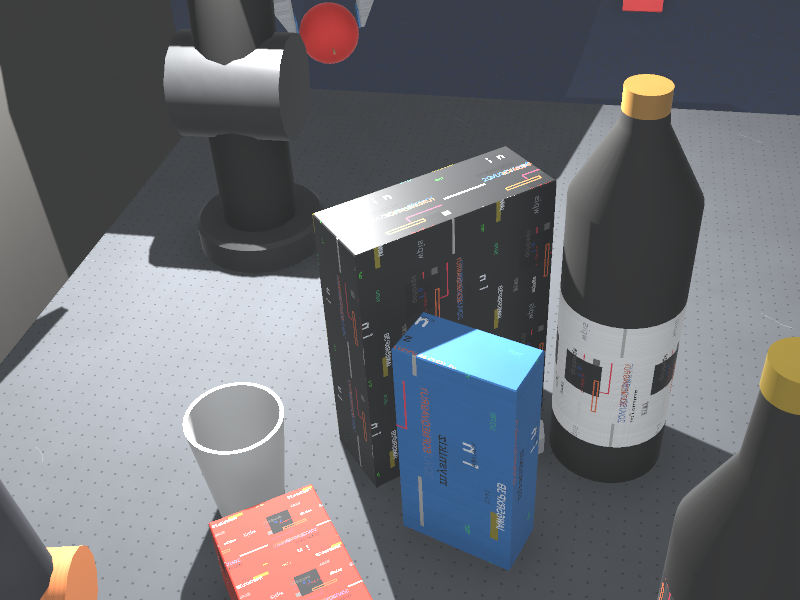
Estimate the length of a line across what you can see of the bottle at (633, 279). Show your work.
Real size ≈ 8.4 cm
Edges: (562, 266), (688, 289)
Size in the image = √((688 − 562)² + (289 − 266)²) = 128 px
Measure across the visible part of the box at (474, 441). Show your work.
Real size ≈ 9.4 cm
Edges: (398, 437), (537, 446)
Size in the image = √((537 − 398)² + (446 − 437)²) = 139 px
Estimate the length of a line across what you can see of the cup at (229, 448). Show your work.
Real size ≈ 6.4 cm
Edges: (197, 461), (283, 428)
Size in the image = √((283 − 197)² + (461 − 428)²) = 92 px
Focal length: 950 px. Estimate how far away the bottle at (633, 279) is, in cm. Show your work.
Depth = focal length × real size ÷ size in the image = 950 × 8.4 ÷ 128 = 62.3 cm
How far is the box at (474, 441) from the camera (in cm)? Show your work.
Depth = focal length × real size ÷ size in the image = 950 × 9.4 ÷ 139 = 64.2 cm
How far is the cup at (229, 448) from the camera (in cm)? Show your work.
Depth = focal length × real size ÷ size in the image = 950 × 6.4 ÷ 92 = 66.1 cm
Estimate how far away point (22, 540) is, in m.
0.505
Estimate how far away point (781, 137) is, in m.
1.138
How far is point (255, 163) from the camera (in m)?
0.919
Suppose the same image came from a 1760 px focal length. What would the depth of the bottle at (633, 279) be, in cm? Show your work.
Depth = focal length × real size ÷ size in the image = 1760 × 8.4 ÷ 128 = 115.5 cm
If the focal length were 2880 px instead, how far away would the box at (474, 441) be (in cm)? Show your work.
Depth = focal length × real size ÷ size in the image = 2880 × 9.4 ÷ 139 = 194.8 cm
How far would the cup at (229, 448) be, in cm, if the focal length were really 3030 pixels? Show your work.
Depth = focal length × real size ÷ size in the image = 3030 × 6.4 ÷ 92 = 210.8 cm
